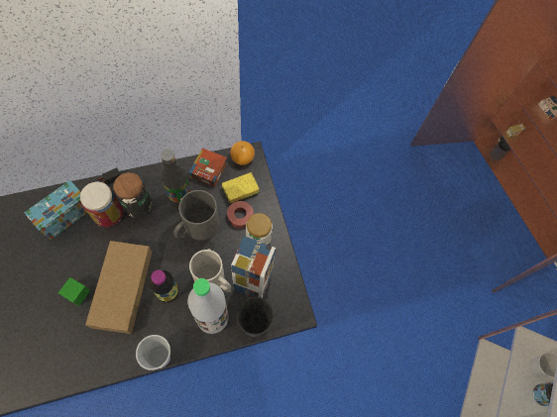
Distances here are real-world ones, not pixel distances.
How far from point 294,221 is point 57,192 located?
1.240m

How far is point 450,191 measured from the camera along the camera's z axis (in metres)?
2.361

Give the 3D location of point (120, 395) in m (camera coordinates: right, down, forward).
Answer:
(-0.630, 0.746, 1.904)

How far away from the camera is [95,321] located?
1091 mm

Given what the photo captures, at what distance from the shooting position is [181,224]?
3.747 feet

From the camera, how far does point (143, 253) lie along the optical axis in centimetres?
116.2

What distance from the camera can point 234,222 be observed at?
1235mm

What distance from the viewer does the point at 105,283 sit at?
112.7cm

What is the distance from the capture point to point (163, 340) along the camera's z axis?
1061 mm

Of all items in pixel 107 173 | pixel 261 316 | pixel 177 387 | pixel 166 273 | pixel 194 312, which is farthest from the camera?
pixel 177 387

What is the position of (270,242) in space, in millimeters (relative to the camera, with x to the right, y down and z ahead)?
(-22, 87, 1233)

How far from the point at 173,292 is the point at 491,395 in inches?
59.80

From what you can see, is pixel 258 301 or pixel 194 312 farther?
pixel 258 301

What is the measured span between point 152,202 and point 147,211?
0.033 m

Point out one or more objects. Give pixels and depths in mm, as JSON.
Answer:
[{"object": "mug", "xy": [198, 212], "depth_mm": 1257}, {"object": "box", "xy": [252, 267], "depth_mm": 989}]

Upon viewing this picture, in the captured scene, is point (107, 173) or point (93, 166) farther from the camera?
point (93, 166)

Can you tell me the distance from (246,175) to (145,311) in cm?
43.0

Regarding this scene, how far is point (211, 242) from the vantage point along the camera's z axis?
4.036ft
